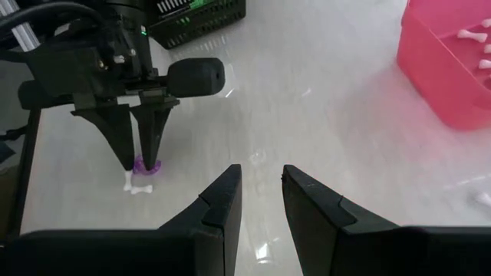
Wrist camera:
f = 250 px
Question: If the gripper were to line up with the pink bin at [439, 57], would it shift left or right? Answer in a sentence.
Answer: For the pink bin at [439, 57], it's right.

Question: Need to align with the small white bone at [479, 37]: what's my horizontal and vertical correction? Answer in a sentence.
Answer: 23.6 centimetres to the right and 6.2 centimetres up should do it.

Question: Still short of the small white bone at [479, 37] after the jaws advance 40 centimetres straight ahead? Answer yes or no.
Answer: No.

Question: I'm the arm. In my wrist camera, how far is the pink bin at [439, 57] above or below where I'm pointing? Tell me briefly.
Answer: About 4.5 centimetres up.

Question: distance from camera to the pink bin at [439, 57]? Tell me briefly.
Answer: 20.8 centimetres or so.

